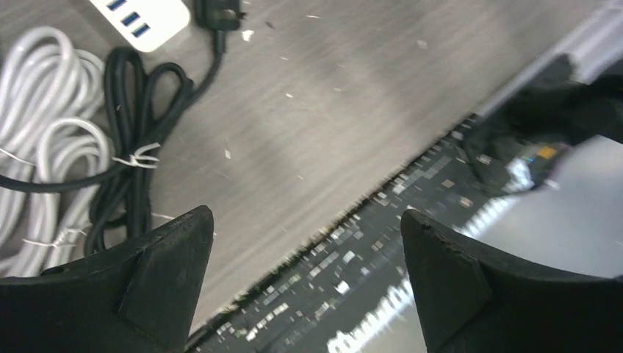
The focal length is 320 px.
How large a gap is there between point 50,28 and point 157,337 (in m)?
0.229

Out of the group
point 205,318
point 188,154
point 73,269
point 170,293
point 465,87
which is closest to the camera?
point 73,269

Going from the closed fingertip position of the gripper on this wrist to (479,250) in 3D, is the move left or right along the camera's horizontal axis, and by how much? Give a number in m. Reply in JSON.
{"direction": "right", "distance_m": 0.052}

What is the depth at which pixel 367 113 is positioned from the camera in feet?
1.065

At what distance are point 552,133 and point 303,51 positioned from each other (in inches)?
10.93

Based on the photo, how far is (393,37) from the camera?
12.78 inches

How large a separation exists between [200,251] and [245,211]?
162 millimetres

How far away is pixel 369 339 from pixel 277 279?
5.22 inches

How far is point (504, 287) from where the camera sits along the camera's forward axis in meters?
0.069

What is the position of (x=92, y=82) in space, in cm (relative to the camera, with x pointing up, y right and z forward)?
(7.2, -16.3, 23.5)

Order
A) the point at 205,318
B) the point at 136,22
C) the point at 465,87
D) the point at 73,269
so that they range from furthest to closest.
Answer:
1. the point at 465,87
2. the point at 205,318
3. the point at 136,22
4. the point at 73,269

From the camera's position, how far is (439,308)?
0.104 metres

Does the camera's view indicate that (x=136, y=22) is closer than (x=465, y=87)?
Yes

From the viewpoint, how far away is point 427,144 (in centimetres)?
35.3

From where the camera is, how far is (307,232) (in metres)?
0.317

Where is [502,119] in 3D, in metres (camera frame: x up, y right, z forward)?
(0.070, 0.226, 0.373)

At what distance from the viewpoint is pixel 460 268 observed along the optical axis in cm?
8.9

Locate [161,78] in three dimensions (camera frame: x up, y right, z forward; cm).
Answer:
(8.2, -12.3, 25.9)

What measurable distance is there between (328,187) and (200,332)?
0.182 m

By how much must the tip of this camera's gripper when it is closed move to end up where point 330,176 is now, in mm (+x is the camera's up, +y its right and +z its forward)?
(20, 22, 169)

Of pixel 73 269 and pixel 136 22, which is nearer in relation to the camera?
pixel 73 269

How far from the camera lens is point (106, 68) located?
0.209m

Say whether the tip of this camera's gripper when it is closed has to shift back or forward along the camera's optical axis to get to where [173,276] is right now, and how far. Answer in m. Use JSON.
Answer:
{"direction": "back", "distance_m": 0.043}

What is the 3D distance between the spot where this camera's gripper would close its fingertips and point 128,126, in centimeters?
15.8

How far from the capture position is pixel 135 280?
8.4cm

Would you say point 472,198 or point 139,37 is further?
point 472,198

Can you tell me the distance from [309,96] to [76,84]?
183 millimetres
